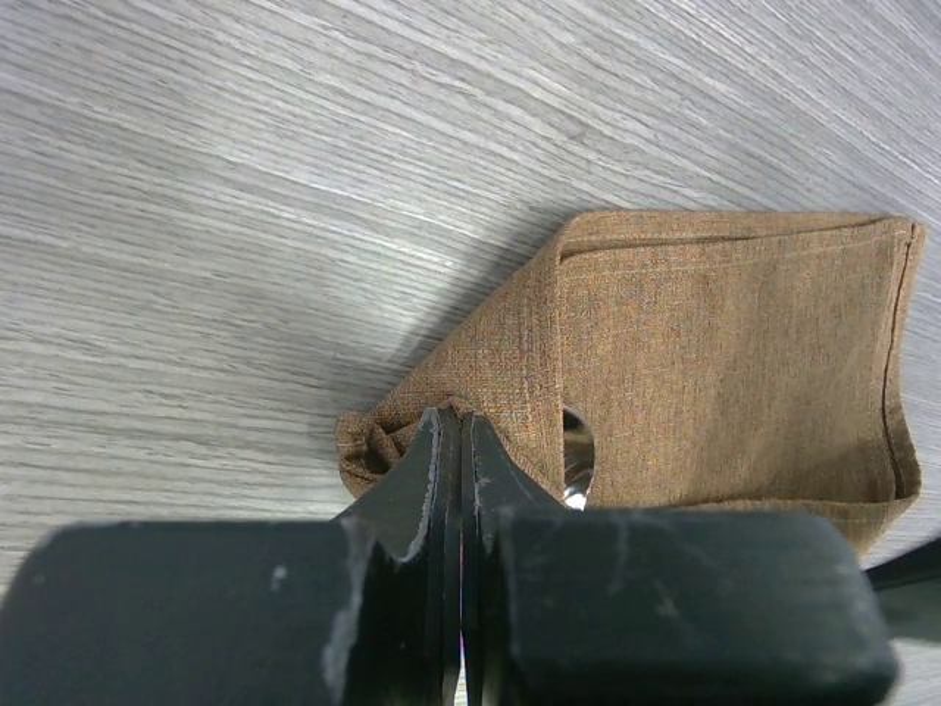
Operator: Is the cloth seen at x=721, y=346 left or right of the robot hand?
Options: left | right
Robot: right
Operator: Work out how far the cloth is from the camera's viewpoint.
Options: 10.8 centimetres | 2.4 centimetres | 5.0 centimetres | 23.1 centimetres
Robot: 23.1 centimetres
